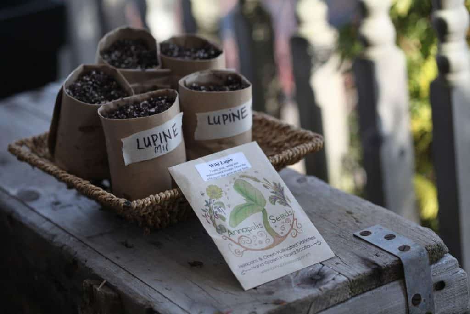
The span of the kraft paper pot near <80, 129> along its longest direction is 4.6 inches.
A gripper closing on the paper seed packet near <250, 215> needs an opening of about 3.4 inches.
The span of the paper seed packet near <250, 215> along its longest direction is 5.7 inches.
Tip to tip, the woven basket near <172, 199> measures about 12.5 inches.
Between the kraft paper pot near <80, 129> and the handwritten label near <153, 141>, the distance is 4.1 inches.
The woven basket near <172, 199> lies at a distance from the paper seed packet near <250, 215> of about 3.2 inches.
The longest measurement of the handwritten label near <153, 141> is around 2.5 inches.
